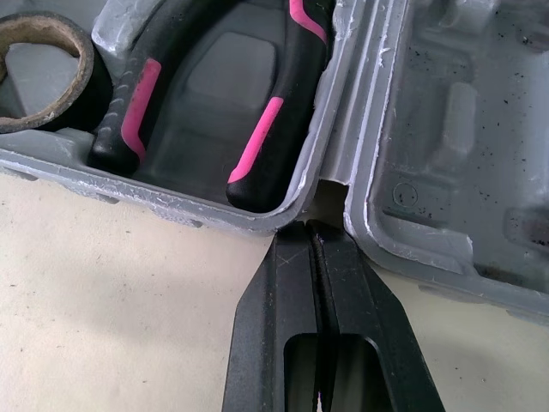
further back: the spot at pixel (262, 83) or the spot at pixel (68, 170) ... spot at pixel (262, 83)
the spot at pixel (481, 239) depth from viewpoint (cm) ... 10
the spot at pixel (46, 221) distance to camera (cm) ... 10
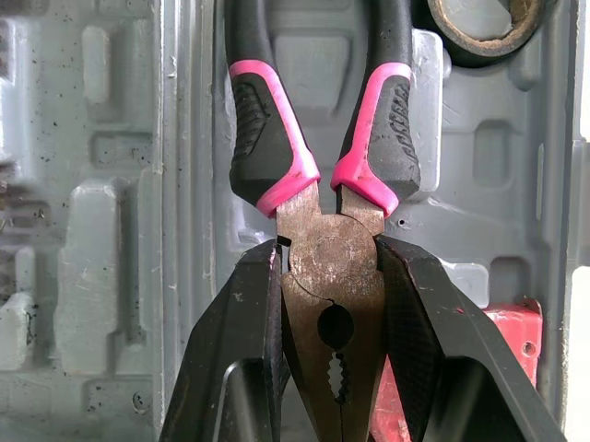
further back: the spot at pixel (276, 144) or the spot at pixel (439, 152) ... spot at pixel (439, 152)
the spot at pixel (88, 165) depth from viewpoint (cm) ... 13
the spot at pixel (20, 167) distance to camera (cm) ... 12
